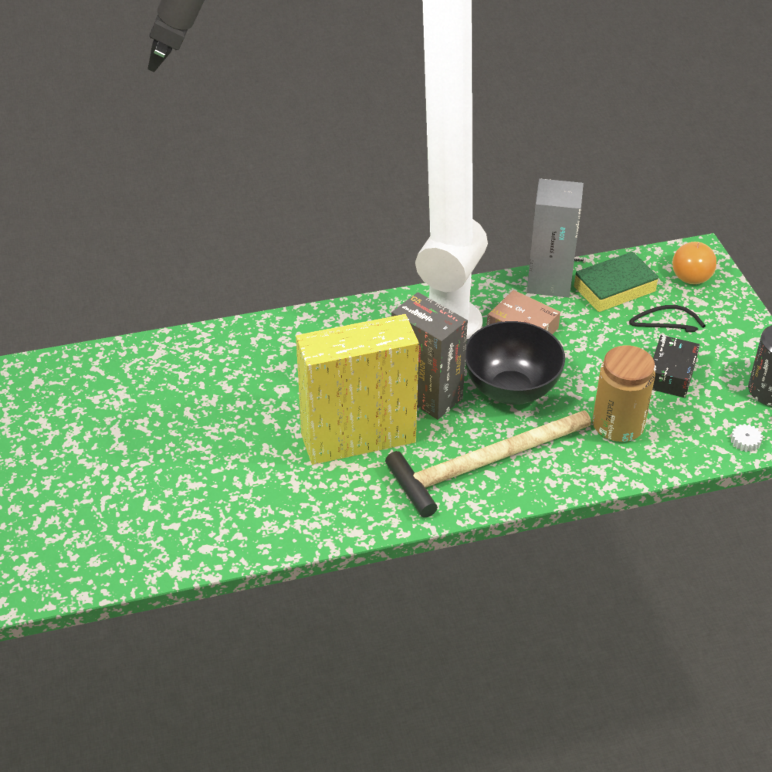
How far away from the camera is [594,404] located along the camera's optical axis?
203.4 cm

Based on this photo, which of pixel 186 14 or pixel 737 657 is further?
pixel 737 657

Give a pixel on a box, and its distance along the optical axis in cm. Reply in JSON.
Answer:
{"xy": [554, 237], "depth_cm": 217.7}

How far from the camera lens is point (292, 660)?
2712 millimetres

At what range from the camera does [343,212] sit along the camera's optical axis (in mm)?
3725

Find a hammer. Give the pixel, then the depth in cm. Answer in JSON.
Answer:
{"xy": [475, 459], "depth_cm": 197.4}

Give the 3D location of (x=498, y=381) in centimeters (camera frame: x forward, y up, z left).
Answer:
(211.4, 0.6, -17.1)

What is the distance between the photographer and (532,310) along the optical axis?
2.181m

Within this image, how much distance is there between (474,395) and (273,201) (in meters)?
1.794

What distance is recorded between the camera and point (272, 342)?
218.0 cm

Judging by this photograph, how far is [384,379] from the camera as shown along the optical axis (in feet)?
6.291

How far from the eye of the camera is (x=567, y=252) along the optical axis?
86.41 inches

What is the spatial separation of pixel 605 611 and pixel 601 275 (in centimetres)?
84.5

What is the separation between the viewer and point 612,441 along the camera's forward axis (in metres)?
2.032

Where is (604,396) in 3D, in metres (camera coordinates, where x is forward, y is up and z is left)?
(1.982, -0.015, -0.313)

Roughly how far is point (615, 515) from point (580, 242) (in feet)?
3.060

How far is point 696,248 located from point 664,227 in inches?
57.89

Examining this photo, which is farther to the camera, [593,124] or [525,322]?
[593,124]

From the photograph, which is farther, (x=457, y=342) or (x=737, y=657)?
(x=737, y=657)
